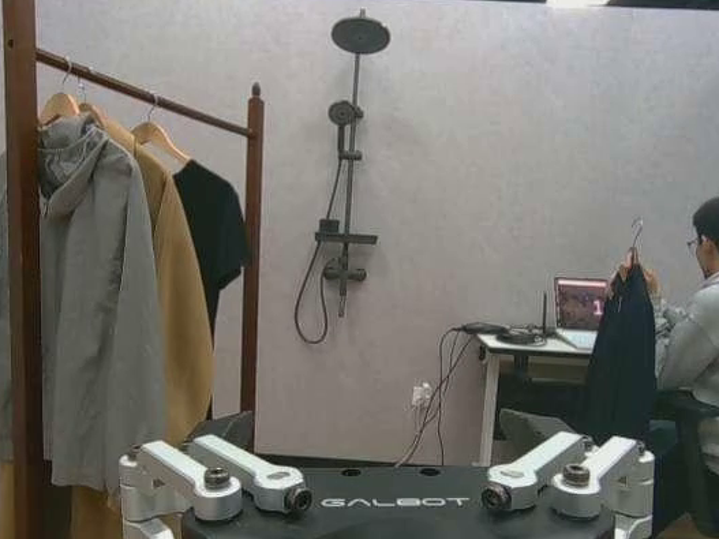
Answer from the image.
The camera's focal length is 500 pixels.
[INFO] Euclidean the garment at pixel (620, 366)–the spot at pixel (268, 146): 1.7m
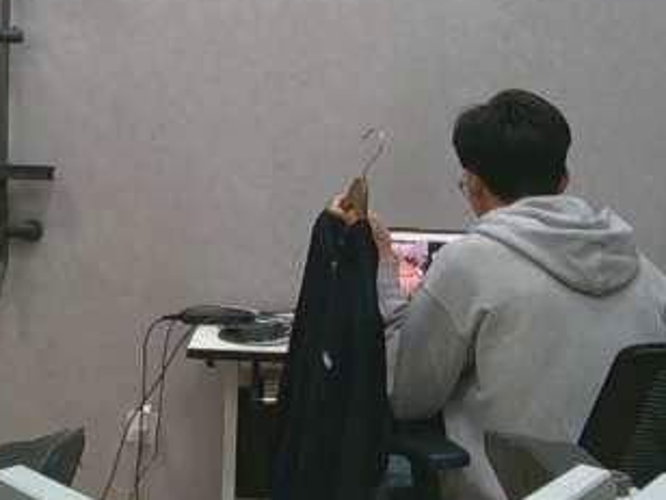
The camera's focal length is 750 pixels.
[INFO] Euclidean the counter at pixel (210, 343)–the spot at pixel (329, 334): 0.6m
